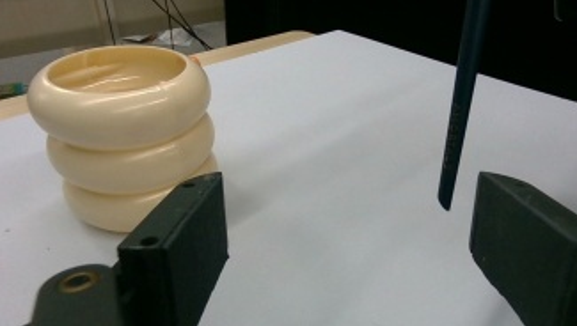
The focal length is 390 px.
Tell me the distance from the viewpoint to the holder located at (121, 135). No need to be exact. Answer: 9 inches
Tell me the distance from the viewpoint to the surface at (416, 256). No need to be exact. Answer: 10 inches
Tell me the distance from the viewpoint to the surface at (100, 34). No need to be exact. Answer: 68 inches
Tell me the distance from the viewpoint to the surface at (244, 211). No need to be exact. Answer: 11 inches
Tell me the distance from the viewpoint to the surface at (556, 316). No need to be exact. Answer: 3 inches
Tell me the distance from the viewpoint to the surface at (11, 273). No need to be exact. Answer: 9 inches
